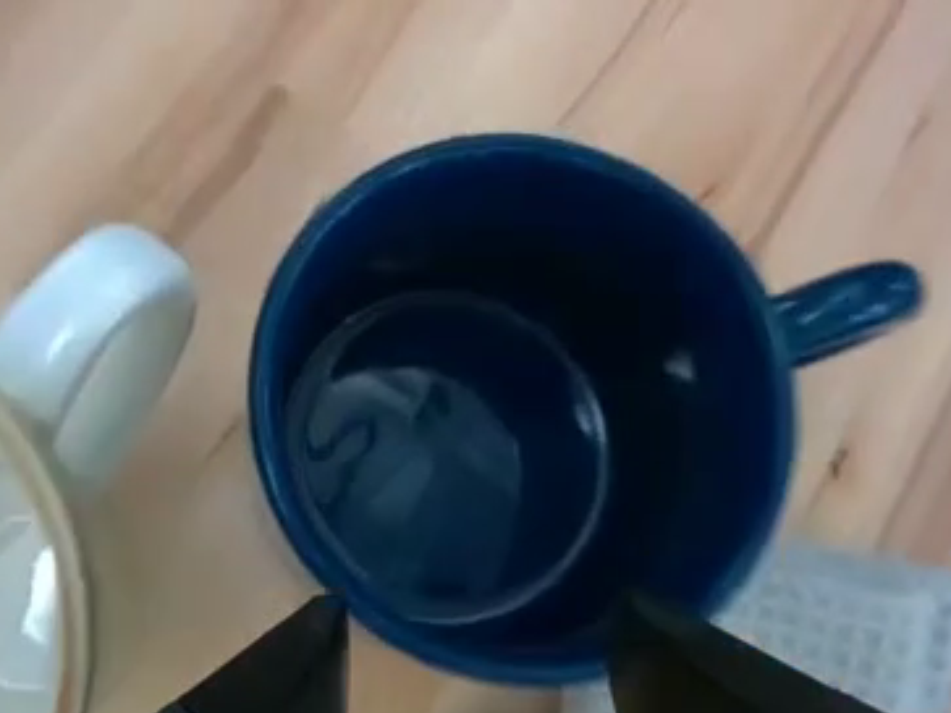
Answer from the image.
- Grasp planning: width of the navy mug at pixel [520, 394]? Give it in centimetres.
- 10.4 centimetres
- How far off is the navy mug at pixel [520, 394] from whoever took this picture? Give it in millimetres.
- 214 millimetres
